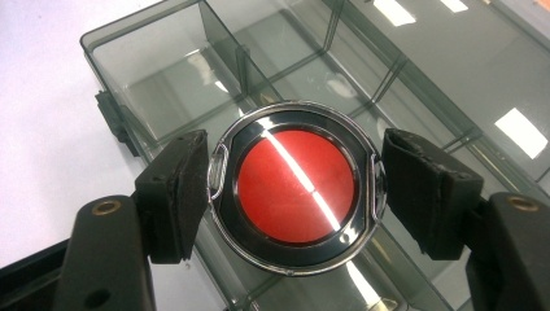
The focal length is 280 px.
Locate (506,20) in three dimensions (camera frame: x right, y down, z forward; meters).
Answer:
(0.168, -0.098, 0.203)

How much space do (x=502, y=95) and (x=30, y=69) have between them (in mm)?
305

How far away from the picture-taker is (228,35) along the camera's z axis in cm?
14.8

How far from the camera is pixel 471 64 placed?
191mm

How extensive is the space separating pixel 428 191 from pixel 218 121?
0.409 ft

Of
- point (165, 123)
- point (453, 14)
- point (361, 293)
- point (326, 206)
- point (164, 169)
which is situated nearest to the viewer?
point (164, 169)

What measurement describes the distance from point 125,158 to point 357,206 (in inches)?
5.21

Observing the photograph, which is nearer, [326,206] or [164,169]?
[164,169]

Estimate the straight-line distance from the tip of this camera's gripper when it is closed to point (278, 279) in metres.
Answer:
0.061

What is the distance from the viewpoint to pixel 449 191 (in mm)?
66

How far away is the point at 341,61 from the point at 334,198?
0.122 meters

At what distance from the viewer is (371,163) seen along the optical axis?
0.092 meters

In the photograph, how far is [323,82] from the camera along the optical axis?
182mm

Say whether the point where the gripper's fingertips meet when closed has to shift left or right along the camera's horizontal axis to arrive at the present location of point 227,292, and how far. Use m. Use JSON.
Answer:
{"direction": "left", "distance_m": 0.031}

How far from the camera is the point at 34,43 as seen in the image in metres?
0.186

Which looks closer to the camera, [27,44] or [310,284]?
[310,284]

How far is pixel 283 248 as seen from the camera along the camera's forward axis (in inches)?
3.43

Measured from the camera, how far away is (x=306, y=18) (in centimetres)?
20.1

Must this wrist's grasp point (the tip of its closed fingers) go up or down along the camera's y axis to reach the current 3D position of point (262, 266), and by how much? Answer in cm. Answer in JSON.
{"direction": "down", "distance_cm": 2.7}

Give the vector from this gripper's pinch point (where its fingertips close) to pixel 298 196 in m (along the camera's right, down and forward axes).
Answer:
(-0.001, 0.007, -0.022)

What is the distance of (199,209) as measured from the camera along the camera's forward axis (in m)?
0.083

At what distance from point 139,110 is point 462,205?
0.552 feet

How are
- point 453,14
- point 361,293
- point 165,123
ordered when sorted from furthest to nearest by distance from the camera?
1. point 453,14
2. point 165,123
3. point 361,293

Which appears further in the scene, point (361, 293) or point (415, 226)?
point (361, 293)

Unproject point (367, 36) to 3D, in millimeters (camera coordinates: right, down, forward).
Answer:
(52, -66, 157)

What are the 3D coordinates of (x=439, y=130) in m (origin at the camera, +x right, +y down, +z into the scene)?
(0.086, -0.013, 0.147)

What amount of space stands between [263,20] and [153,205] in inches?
6.88
